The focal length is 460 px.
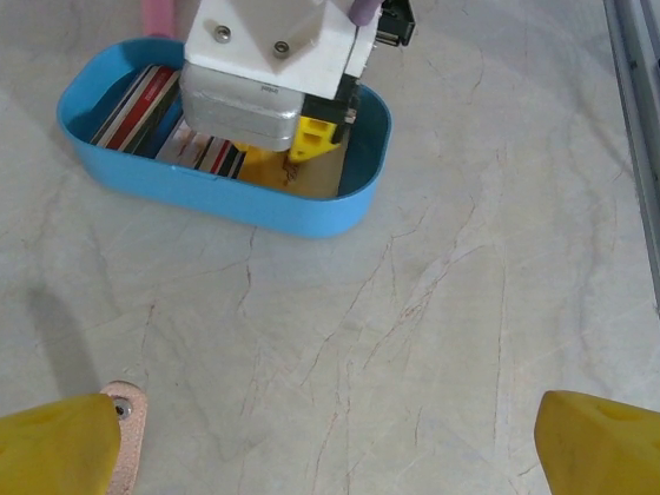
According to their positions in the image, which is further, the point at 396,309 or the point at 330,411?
the point at 396,309

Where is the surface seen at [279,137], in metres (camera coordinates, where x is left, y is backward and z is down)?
(0.019, -0.179, -0.043)

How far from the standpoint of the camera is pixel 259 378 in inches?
9.14

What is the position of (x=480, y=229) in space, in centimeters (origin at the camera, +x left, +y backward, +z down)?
(-9.5, -29.5, -1.2)

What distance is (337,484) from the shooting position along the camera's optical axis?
0.691 ft

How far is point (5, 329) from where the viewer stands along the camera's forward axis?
0.761ft

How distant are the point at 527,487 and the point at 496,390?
45 millimetres

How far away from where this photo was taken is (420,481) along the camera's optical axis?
215 mm

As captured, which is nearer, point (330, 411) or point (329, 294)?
point (330, 411)

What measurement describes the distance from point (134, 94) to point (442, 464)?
0.908 feet

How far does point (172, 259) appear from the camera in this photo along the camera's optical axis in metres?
0.262

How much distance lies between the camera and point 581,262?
29.0 cm

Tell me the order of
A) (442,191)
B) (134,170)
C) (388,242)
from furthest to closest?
(442,191) → (388,242) → (134,170)

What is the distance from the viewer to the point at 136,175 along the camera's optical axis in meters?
0.253

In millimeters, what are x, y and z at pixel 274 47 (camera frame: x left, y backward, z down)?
(20, -168, -73)

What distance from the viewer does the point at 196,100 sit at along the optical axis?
17.1 centimetres

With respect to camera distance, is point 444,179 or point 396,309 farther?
point 444,179

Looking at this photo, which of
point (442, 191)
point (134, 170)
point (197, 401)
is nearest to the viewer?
point (197, 401)

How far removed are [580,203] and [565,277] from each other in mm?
65

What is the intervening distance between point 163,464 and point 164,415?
0.072ft

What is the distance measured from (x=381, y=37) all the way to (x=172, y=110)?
0.478 ft

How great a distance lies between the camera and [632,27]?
43.9cm

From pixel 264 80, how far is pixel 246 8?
2.8cm
